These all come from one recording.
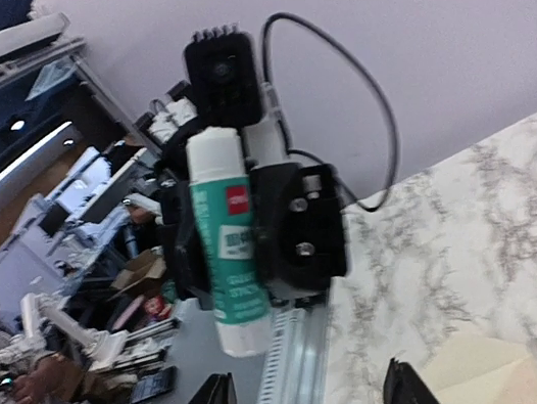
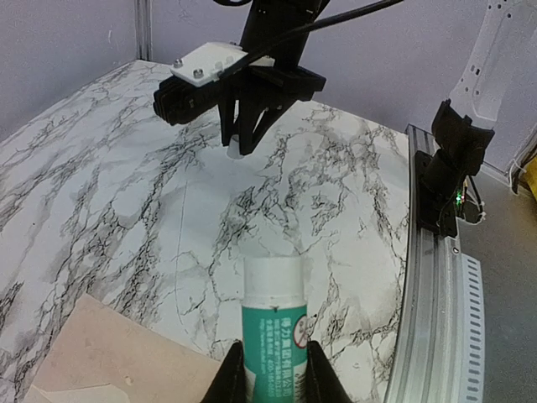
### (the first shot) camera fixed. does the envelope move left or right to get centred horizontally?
left

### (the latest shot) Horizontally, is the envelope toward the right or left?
left

